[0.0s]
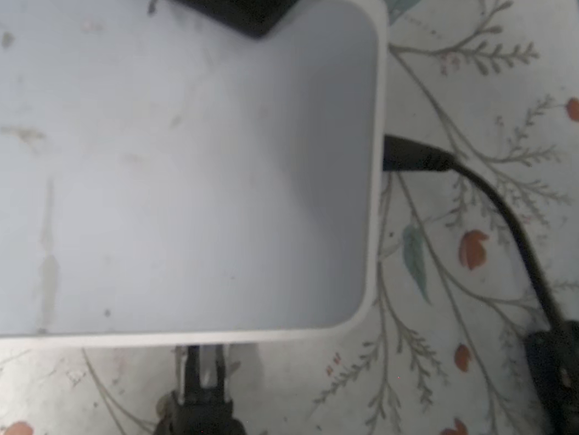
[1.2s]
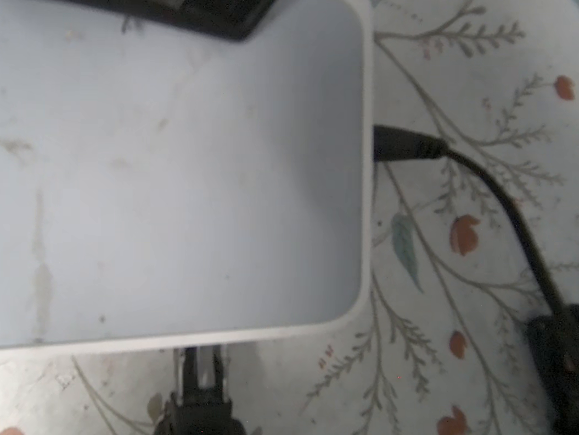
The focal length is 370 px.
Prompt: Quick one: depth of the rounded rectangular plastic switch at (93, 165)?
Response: 0.069 meters from the camera.

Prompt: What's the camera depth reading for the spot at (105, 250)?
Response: That's 0.070 meters.

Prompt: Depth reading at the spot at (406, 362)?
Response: About 0.120 meters.

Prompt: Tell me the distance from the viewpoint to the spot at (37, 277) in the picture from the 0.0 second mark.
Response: The spot at (37, 277) in the picture from the 0.0 second mark sits about 0.062 meters away.

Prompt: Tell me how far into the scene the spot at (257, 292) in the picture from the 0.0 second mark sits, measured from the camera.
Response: The camera is 0.078 meters from the spot at (257, 292) in the picture from the 0.0 second mark.

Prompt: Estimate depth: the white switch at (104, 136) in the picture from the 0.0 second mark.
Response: Around 0.066 meters.

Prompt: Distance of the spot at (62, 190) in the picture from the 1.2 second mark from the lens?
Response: Somewhere near 0.067 meters.

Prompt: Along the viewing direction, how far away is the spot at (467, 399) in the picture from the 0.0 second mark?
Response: About 0.131 meters.

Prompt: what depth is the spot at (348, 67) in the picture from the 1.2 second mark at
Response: About 0.090 meters.

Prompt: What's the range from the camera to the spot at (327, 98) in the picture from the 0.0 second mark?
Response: Estimated at 0.085 meters.

